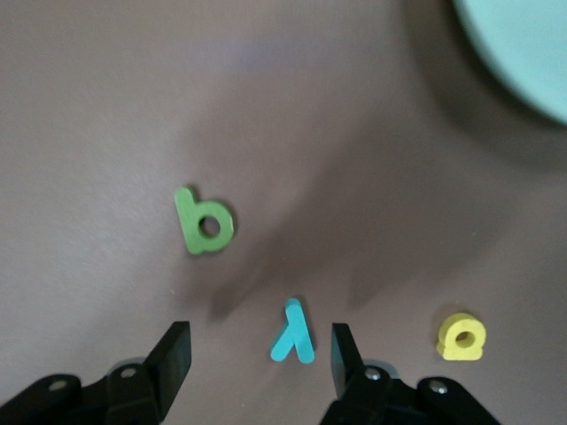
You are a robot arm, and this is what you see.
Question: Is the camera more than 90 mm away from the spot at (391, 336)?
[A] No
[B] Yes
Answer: [B] Yes

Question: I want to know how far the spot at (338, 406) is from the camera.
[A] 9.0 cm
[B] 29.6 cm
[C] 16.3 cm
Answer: [A] 9.0 cm

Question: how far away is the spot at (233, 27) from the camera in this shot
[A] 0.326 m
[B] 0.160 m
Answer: [B] 0.160 m

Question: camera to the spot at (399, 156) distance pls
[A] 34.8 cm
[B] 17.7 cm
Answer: [B] 17.7 cm

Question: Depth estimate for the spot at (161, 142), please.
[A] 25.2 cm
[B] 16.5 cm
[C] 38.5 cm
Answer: [B] 16.5 cm

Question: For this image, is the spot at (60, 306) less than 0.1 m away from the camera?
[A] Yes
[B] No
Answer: [B] No

